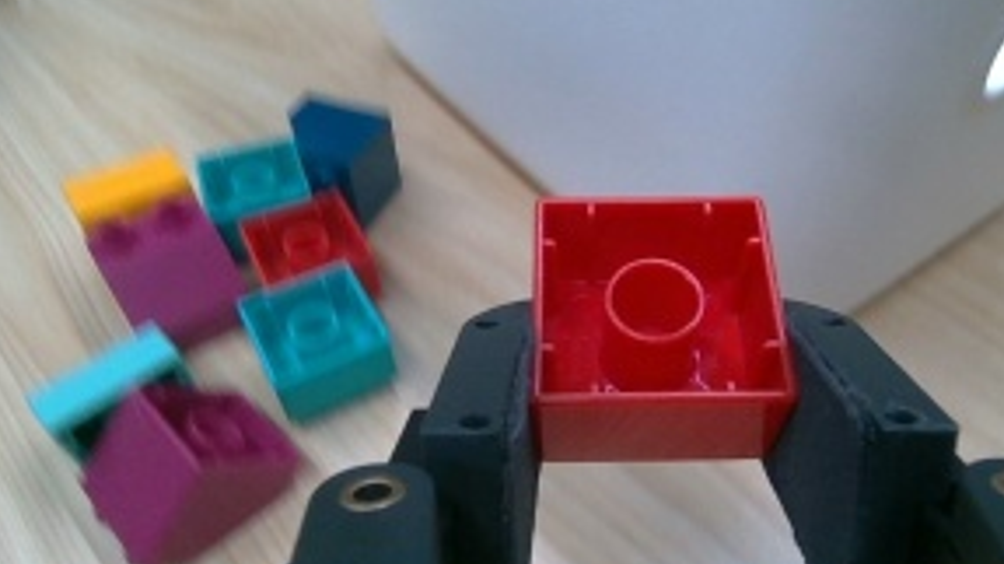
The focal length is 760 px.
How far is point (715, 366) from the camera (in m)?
0.103
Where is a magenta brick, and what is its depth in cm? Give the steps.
Location: (190, 464)
Endpoints: (135, 395), (230, 529)
Size in the image = √((230 − 135)² + (529 − 395)²) = 164 px
True size ≈ 3.9 cm
Distance from the camera = focal length × true size ÷ size in the image = 760 × 3.9 ÷ 164 = 18.1 cm
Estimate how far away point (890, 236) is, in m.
0.204
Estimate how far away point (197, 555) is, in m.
0.183
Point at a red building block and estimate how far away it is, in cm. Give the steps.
Location: (306, 236)
Endpoints: (261, 276), (362, 239)
Size in the image = √((362 − 261)² + (276 − 239)²) = 108 px
True size ≈ 3.1 cm
Distance from the camera = focal length × true size ÷ size in the image = 760 × 3.1 ÷ 108 = 21.8 cm
